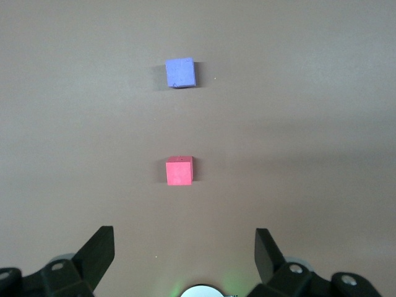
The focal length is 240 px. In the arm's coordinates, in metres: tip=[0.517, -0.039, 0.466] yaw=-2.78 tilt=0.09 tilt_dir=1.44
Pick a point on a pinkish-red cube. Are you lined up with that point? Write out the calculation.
Pinkish-red cube: pixel (179, 171)
Spot straight below the gripper: (203, 144)
Offset right in the picture: about -0.059 m
Offset up in the picture: about -0.056 m
Picture right, in the arm's axes = (cos(yaw), sin(yaw)) = (cos(-2.78), sin(-2.78)) = (-0.935, -0.354)
Picture up, in the arm's axes = (-sin(yaw), cos(yaw)) = (0.354, -0.935)
Move = offset right * picture right + offset up * picture up = -0.059 * (-0.935, -0.354) + (-0.056) * (0.354, -0.935) = (0.035, 0.073) m
Goal = tip + move = (0.517, -0.039) + (0.035, 0.073) = (0.552, 0.034) m
Distance to move = sqrt(0.035^2 + 0.073^2) = 0.081 m
Lined up (within 0.02 m)? 0.081 >= 0.02, so no
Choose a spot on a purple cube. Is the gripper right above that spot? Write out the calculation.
Purple cube: pixel (181, 74)
Spot straight below the gripper: (203, 144)
Offset right in the picture: about -0.046 m
Offset up in the picture: about 0.170 m
Picture right, in the arm's axes = (cos(yaw), sin(yaw)) = (cos(-2.78), sin(-2.78)) = (-0.935, -0.354)
Picture up, in the arm's axes = (-sin(yaw), cos(yaw)) = (0.354, -0.935)
Move = offset right * picture right + offset up * picture up = -0.046 * (-0.935, -0.354) + 0.170 * (0.354, -0.935) = (0.103, -0.143) m
Goal = tip + move = (0.517, -0.039) + (0.103, -0.143) = (0.620, -0.182) m
Distance to move = sqrt(0.103^2 + (-0.143)^2) = 0.176 m
Lined up (within 0.02 m)? 0.176 >= 0.02, so no
